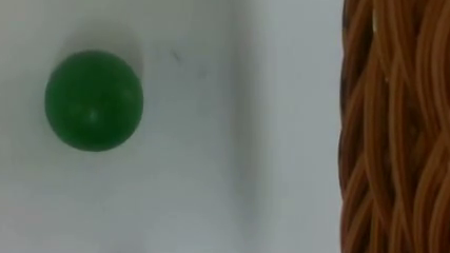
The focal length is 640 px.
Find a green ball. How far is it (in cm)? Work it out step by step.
Position in the image: (93, 93)
Opposite edges: (93, 51), (93, 151)
Size in the image = 151 - 51 = 100 px
Real size: about 4.4 cm
Depth = focal length * real size / size in the image = 640 * 4.4 / 100 = 28.2 cm
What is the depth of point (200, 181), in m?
0.34
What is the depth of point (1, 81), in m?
0.29
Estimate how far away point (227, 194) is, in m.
0.35
